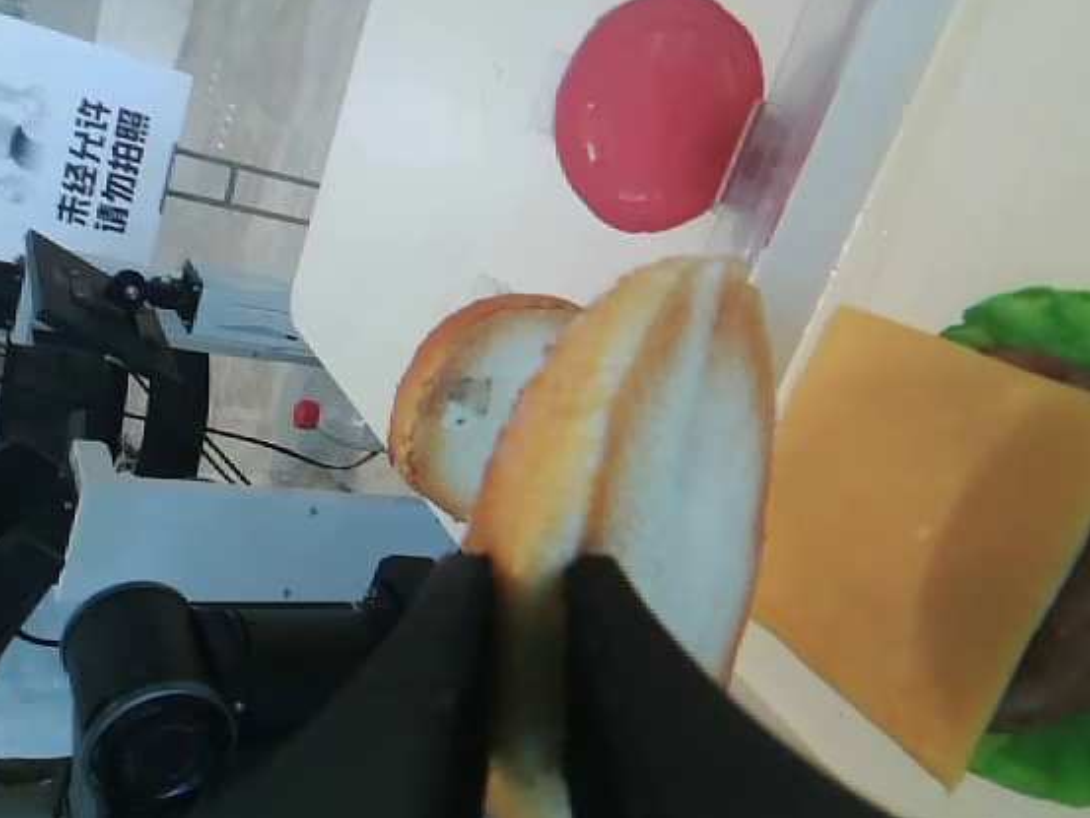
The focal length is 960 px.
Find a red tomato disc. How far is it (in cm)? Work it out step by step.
Position in the image: (663, 87)
Endpoints: (569, 70), (736, 145)
Apparent size = √((736 - 569)² + (145 - 70)²) = 183 px
Real size ≈ 6.3 cm
Distance from the camera = focal length × real size / apparent size = 960 × 6.3 / 183 = 33.0 cm
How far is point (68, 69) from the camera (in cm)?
242.4
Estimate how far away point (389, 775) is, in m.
0.071
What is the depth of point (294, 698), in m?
0.458
